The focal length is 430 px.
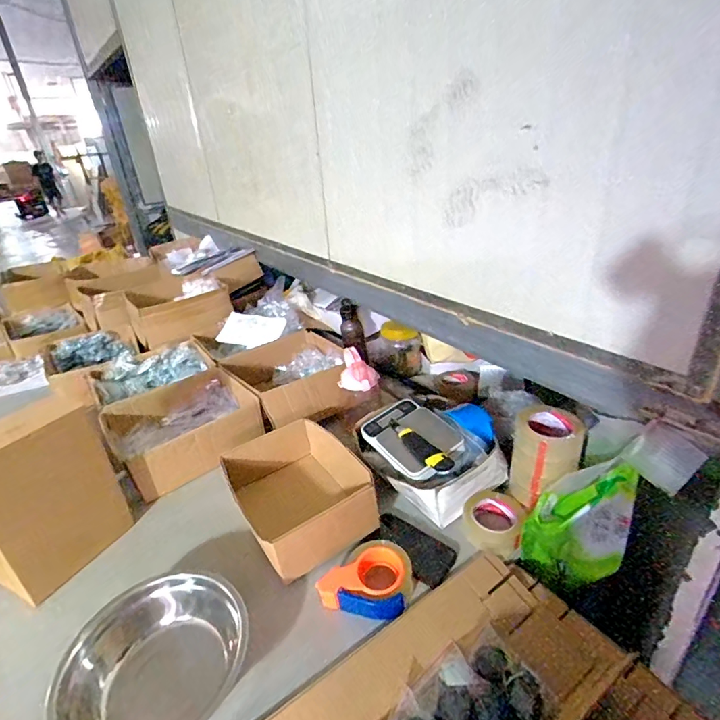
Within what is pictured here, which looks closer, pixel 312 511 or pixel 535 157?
pixel 535 157

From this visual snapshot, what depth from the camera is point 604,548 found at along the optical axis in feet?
2.669

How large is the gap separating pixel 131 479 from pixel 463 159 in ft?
3.009

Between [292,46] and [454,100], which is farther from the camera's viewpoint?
[292,46]

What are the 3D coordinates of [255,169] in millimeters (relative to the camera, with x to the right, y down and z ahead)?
(-349, -638, 1450)

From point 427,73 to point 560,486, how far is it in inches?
30.67

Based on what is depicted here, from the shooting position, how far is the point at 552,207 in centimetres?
67.6

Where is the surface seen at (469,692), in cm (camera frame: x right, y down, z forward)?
(14.3, 43.6, 56.8)

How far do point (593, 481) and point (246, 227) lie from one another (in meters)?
1.462

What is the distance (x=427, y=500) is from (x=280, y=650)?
0.337 m

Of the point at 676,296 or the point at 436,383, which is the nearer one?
the point at 676,296

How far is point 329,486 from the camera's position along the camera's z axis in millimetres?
935

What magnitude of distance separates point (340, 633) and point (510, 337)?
57.3 centimetres

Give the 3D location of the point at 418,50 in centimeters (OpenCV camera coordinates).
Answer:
(10.9, -57.5, 80.6)

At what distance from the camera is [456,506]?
0.809 meters

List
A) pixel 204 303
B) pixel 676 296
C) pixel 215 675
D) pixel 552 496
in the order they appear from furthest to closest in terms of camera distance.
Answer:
pixel 204 303, pixel 552 496, pixel 215 675, pixel 676 296

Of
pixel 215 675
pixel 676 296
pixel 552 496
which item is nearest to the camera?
pixel 676 296

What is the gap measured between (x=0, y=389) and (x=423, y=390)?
4.343 feet

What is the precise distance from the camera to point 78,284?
5.512 ft

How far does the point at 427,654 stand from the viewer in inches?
25.24

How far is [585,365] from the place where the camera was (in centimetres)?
70.0

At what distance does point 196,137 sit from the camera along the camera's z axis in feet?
6.460

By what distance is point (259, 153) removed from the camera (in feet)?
4.610
